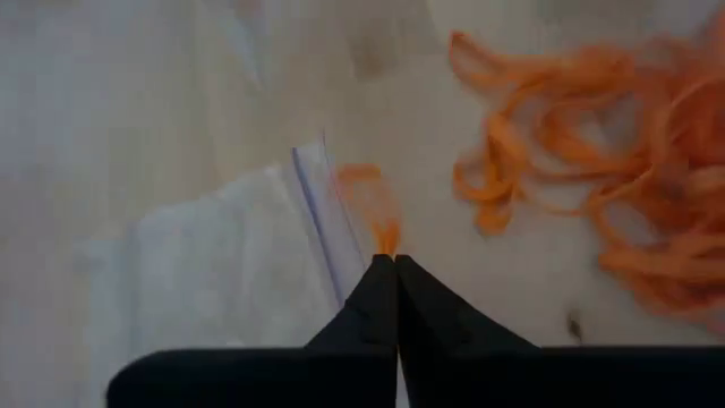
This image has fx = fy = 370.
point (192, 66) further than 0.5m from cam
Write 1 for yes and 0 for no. 0
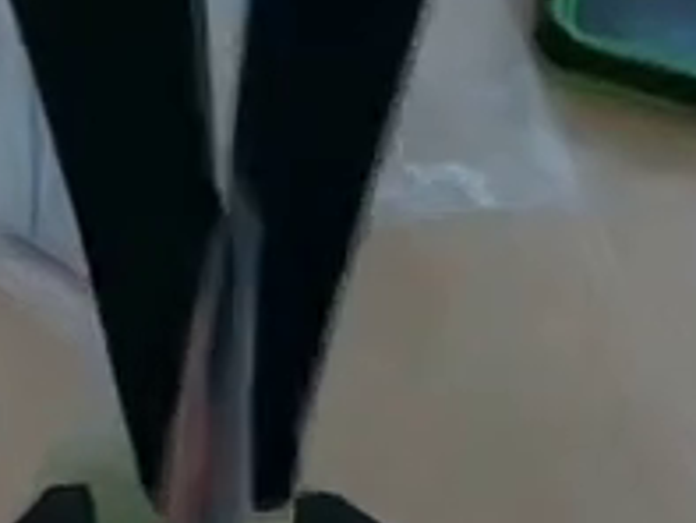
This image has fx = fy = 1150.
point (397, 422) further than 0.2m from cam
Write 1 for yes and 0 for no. 1
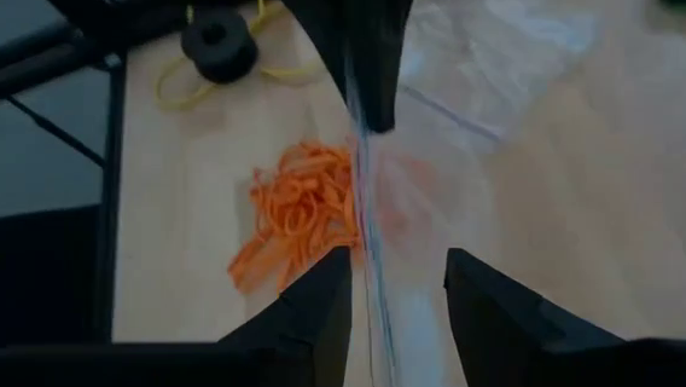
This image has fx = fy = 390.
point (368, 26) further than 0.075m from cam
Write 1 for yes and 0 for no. 1
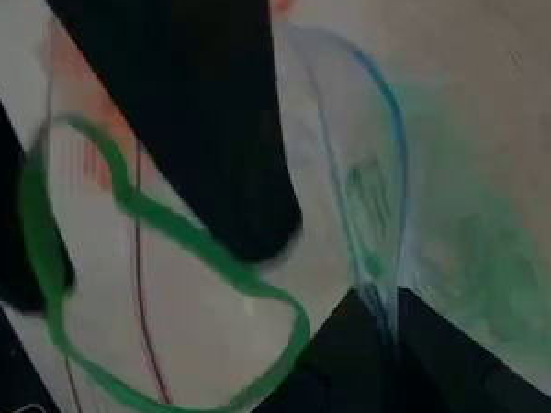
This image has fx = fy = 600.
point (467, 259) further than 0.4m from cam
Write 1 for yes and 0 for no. 0
